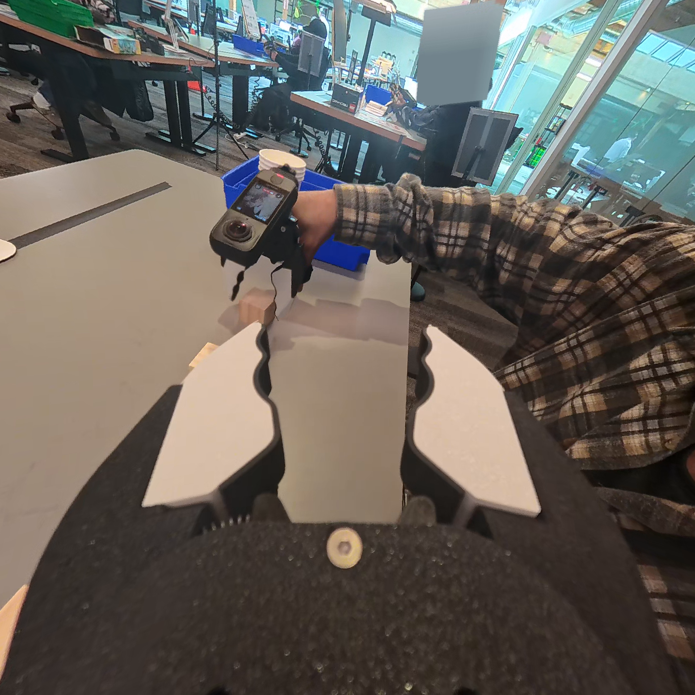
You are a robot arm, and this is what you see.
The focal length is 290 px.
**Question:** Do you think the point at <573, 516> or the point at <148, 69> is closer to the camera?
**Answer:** the point at <573, 516>

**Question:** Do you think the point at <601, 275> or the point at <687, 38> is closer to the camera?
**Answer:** the point at <601, 275>

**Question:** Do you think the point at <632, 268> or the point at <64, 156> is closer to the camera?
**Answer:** the point at <632, 268>

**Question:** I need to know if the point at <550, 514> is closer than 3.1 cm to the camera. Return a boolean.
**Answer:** false

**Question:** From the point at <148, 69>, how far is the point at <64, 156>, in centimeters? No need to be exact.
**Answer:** approx. 84 cm

